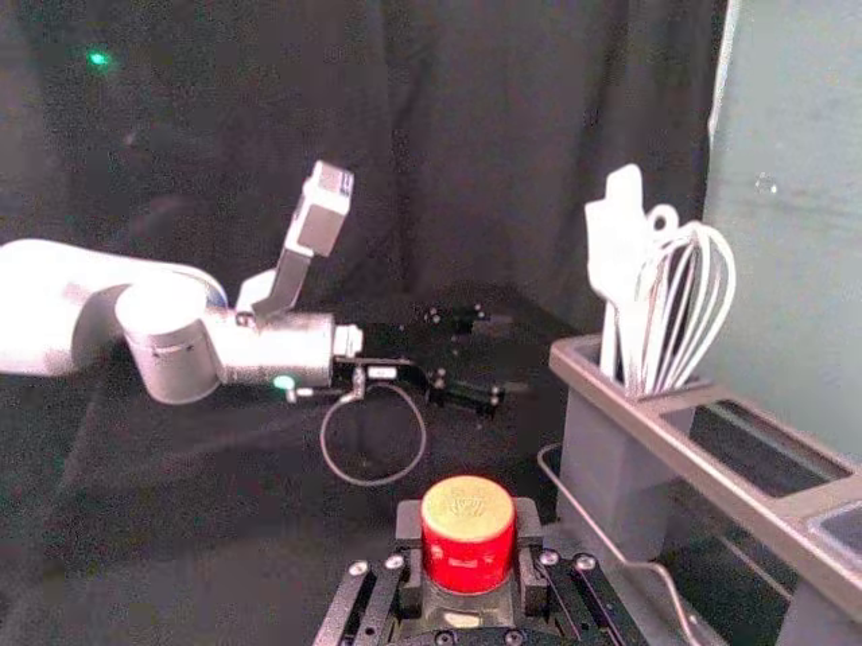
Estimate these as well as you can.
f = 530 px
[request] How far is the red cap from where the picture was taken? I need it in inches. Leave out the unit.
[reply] 5.3
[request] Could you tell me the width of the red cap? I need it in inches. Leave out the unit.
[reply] 1.0
